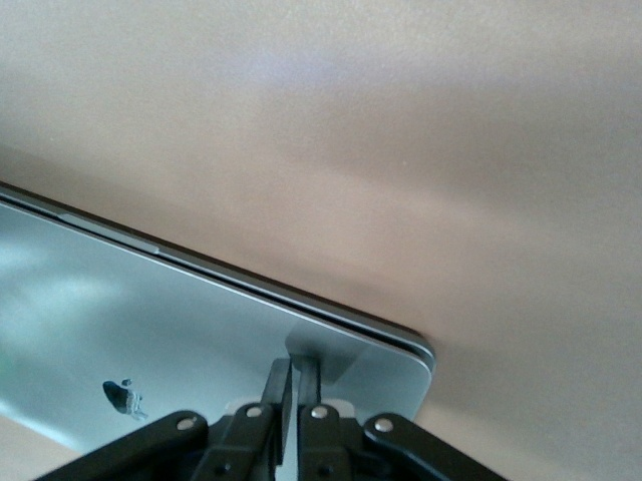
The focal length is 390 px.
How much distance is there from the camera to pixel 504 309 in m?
0.139

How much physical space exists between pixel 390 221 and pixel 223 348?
9.9 cm

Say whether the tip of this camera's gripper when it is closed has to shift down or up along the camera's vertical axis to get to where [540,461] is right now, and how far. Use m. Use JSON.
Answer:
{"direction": "down", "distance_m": 0.035}

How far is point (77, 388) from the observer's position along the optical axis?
24.2 centimetres

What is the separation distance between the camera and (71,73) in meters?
0.152

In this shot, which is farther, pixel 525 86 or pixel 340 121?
pixel 340 121

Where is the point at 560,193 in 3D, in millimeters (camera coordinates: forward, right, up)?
(117, 72, 15)

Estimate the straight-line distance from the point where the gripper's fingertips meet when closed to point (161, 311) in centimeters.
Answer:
7.3

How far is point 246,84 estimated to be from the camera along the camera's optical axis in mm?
132

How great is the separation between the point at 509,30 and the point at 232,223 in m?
0.115

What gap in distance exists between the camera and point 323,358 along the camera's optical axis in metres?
0.161

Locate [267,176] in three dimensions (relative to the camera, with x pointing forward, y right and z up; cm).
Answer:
(14.5, -2.1, 2.4)

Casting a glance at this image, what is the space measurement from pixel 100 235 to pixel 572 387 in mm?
207

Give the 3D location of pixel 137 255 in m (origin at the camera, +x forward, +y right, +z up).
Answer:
(0.170, -0.082, -0.006)

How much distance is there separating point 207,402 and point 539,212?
179 millimetres

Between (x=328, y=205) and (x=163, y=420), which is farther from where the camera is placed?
(x=328, y=205)

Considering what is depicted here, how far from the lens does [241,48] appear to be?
0.418 feet

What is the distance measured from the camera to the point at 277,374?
14.5 cm

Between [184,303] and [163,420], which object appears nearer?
[163,420]

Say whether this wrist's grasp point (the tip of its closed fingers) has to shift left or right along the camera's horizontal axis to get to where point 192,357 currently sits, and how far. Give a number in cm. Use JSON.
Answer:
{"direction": "left", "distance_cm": 5.4}

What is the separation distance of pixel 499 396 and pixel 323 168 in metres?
0.116

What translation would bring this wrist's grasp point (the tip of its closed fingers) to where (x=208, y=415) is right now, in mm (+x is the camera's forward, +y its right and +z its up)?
(44, -51, -34)

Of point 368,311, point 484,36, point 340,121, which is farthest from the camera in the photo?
point 368,311

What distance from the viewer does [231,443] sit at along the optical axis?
0.099 meters

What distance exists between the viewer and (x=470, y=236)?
0.131 meters

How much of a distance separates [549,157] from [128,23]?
0.482ft

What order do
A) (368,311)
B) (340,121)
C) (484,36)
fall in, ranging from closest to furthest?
(484,36) → (340,121) → (368,311)
